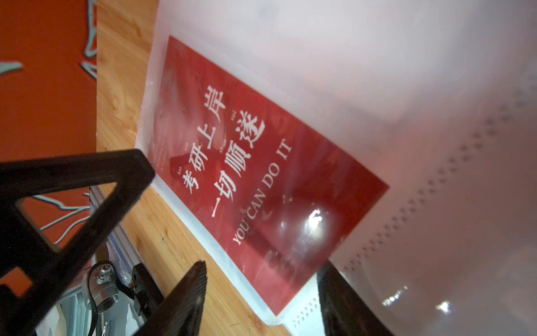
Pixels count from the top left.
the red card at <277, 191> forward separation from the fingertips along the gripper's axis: 0.028m
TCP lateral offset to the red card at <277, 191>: 0.007m to the right
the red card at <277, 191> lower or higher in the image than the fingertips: higher
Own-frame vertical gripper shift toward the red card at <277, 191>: up
